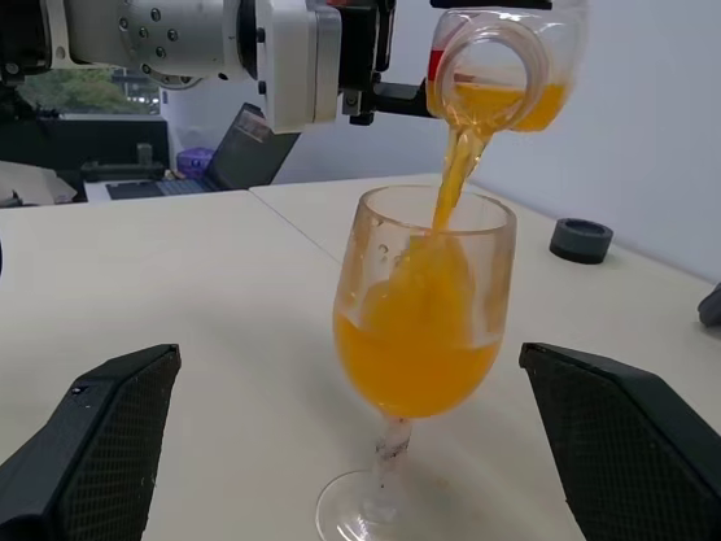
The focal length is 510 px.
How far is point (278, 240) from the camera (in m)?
0.61
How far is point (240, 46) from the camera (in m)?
0.27
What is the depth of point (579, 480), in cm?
8.3
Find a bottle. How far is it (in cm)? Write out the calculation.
Pixel: (480, 78)
Edges: (429, 67), (576, 67)
Size in pixels = 576 - 429 = 147 px
Physical size ≈ 5.6 cm
Distance = focal length × physical size / size in pixels = 510 × 5.6 / 147 = 19.4 cm
